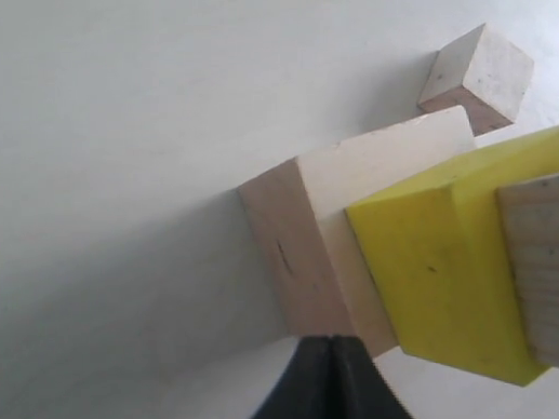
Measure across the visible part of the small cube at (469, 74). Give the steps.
Real span ≈ 5.3 cm
Opposite edges: (437, 59), (522, 99)
Span in pixels = √((522 − 437)² + (99 − 59)²) = 94 px
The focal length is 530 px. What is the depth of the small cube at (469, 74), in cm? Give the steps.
Distance = focal length × real span / span in pixels = 530 × 5.3 / 94 = 29.9 cm
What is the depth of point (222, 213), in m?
0.254
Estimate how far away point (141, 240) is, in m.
0.238
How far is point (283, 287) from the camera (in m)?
0.247
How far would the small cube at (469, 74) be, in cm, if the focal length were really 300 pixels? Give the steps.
Distance = focal length × real span / span in pixels = 300 × 5.3 / 94 = 16.9 cm
